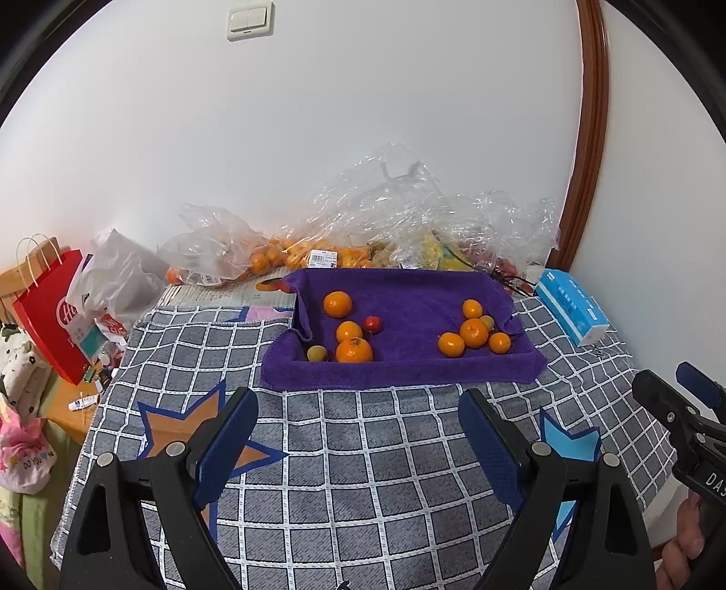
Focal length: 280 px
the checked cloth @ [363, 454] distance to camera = 26 cm
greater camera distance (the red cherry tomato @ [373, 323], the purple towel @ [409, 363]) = The red cherry tomato
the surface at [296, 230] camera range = 49 cm
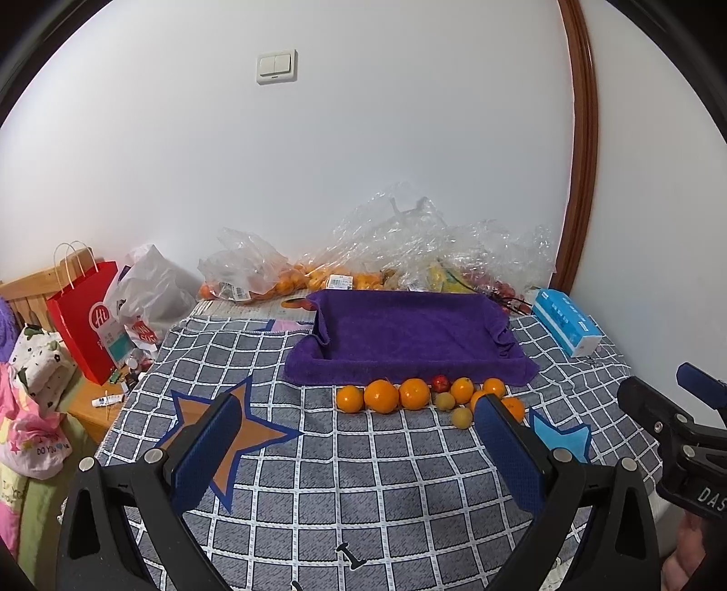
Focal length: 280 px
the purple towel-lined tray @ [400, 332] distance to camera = 48 cm
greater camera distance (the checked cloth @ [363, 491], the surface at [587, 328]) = The surface at [587, 328]
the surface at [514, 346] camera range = 41 cm
